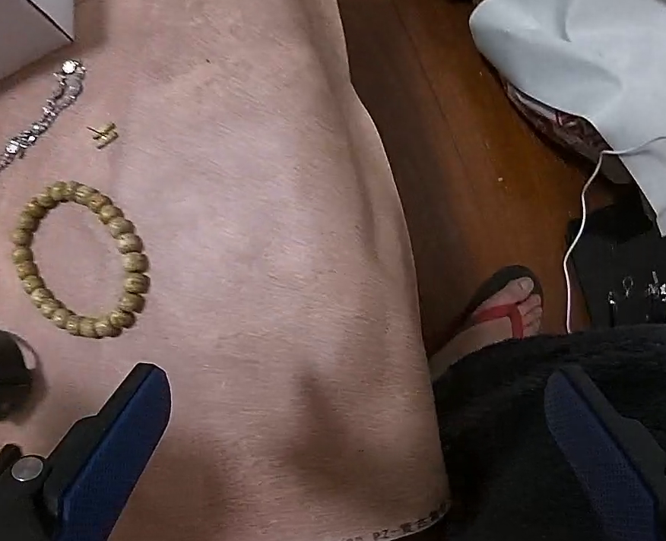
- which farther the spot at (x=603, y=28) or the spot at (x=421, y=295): The spot at (x=421, y=295)
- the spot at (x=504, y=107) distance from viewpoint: 63.9cm
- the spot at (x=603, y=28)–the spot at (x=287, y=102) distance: 48.9cm
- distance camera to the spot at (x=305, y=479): 19.5cm
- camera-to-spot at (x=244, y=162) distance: 20.2cm
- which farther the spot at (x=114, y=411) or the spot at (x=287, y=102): The spot at (x=287, y=102)
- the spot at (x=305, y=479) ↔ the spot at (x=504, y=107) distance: 61.8cm
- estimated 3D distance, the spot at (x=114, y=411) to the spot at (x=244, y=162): 13.7cm
